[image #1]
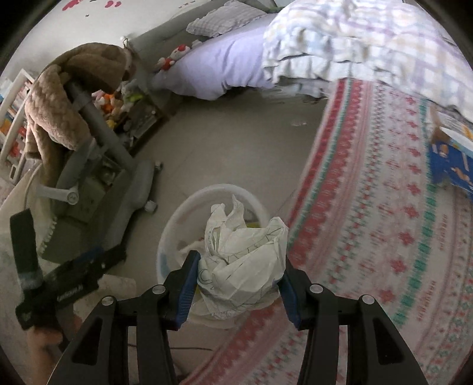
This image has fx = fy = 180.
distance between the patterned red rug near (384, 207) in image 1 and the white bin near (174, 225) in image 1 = 284 mm.
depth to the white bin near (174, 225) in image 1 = 278 mm.
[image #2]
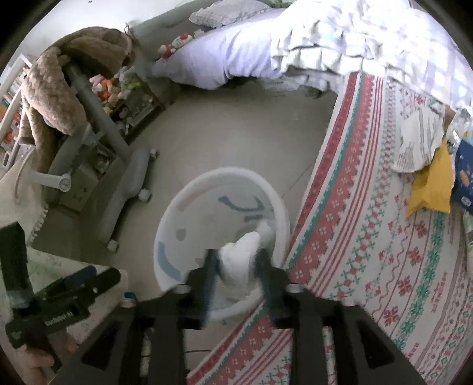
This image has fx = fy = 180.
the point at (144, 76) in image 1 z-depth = 1055 mm.
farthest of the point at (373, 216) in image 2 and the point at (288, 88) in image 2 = The point at (288, 88) in image 2.
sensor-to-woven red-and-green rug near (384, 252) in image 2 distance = 116 mm.
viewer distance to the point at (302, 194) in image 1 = 186 mm.
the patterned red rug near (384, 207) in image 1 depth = 135 mm.
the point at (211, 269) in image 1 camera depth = 96 mm.
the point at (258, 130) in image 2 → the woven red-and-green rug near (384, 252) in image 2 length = 674 mm.
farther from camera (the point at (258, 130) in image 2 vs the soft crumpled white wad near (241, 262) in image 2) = The point at (258, 130) in image 2.
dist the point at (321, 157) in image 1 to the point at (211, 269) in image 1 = 176 mm.
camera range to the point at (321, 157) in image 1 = 192 mm.
